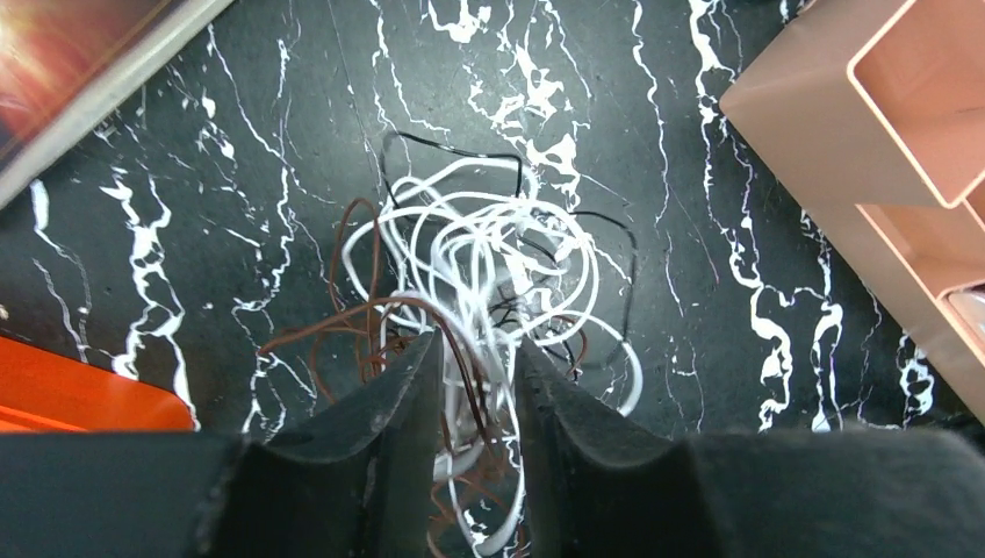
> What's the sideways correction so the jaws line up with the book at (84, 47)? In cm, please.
left by 17.4
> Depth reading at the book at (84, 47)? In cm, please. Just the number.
21.9
